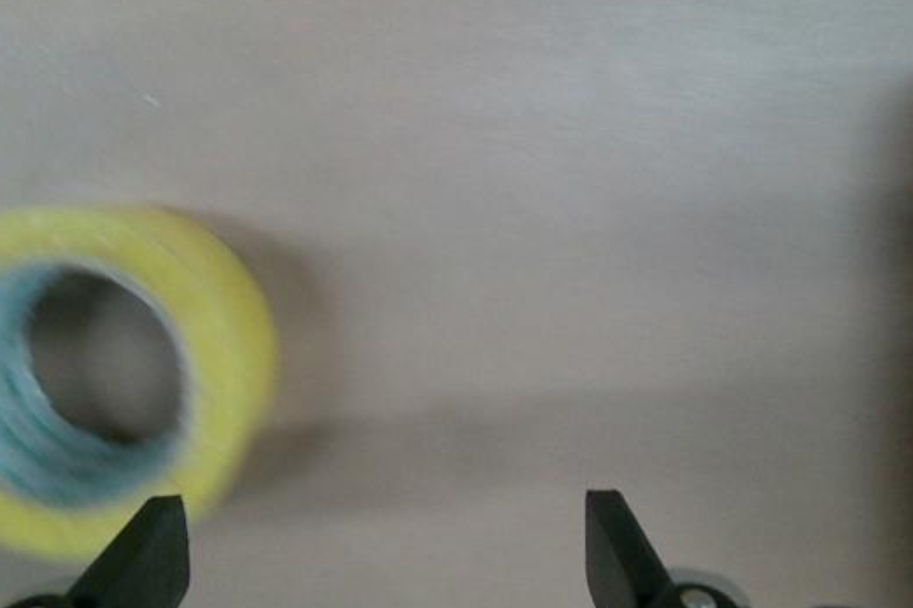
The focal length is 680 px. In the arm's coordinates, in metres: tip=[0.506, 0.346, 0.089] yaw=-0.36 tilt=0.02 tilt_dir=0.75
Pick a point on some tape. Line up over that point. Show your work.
Tape: at (32, 482)
Going straight down, the gripper lands at: (398, 396)
Error right in the image ≈ -0.117 m
Error up in the image ≈ -0.017 m
Image right, in the arm's axes = (cos(yaw), sin(yaw)) = (cos(-0.36), sin(-0.36)) = (0.936, -0.352)
Image up, in the arm's axes = (-sin(yaw), cos(yaw)) = (0.352, 0.936)
Move = error right × image right + error up × image up = -0.117 × (0.936, -0.352) + (-0.017) × (0.352, 0.936) = (-0.115, 0.025) m
Goal = tip + move = (0.506, 0.346) + (-0.115, 0.025) = (0.391, 0.371) m
Distance to move = √((-0.115)² + 0.025²) = 0.118 m
Lined up already (within 0.02 m)? 0.118 ≥ 0.02, so no
